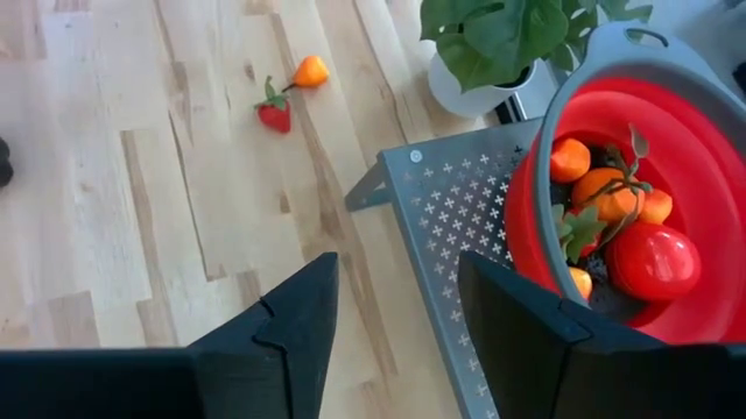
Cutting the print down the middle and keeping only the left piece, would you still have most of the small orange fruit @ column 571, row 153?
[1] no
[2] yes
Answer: 1
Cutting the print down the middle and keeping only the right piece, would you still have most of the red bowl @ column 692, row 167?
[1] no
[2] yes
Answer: 2
